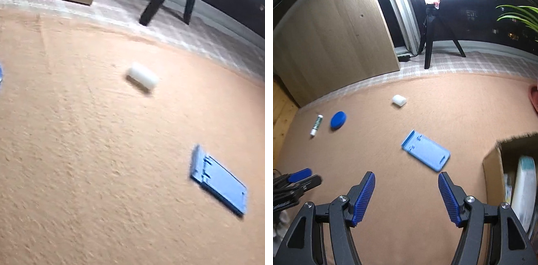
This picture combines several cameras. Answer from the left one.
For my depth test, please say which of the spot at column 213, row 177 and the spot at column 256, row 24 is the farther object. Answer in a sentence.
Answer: Out of the spot at column 213, row 177 and the spot at column 256, row 24, the one further from the camera is the spot at column 256, row 24.
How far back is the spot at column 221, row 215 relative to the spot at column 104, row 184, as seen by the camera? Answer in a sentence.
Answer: The offset in depth of the spot at column 221, row 215 relative to the spot at column 104, row 184 is 0.053 m.
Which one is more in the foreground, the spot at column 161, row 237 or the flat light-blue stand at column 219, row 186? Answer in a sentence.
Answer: In the depth comparison of the spot at column 161, row 237 and the flat light-blue stand at column 219, row 186, the closer one is the spot at column 161, row 237.
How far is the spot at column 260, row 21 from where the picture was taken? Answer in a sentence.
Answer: The spot at column 260, row 21 sits 0.697 m from the camera.
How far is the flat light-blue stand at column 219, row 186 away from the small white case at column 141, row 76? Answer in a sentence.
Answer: Measured in 3D, the distance from the flat light-blue stand at column 219, row 186 to the small white case at column 141, row 76 is 0.128 m.
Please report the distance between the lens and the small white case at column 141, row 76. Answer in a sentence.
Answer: From where the picture was taken, the small white case at column 141, row 76 is about 0.293 m away.
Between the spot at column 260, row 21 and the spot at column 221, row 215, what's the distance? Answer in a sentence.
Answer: The segment joining the spot at column 260, row 21 and the spot at column 221, row 215 has a length of 0.638 m.
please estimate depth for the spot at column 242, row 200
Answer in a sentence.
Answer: The camera is separated from the spot at column 242, row 200 by 0.281 m.
